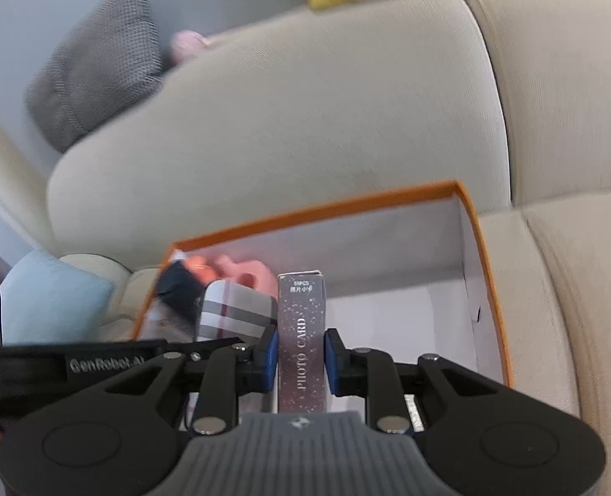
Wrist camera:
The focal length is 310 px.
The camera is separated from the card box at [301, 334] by 12.7 cm.
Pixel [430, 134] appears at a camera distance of 33.2 cm.
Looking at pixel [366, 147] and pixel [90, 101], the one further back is pixel [90, 101].
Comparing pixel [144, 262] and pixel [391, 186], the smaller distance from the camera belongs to pixel [391, 186].
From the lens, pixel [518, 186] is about 32.9 cm away.
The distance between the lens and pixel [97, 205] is 56.0 cm.
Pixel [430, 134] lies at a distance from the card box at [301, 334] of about 30.7 cm.
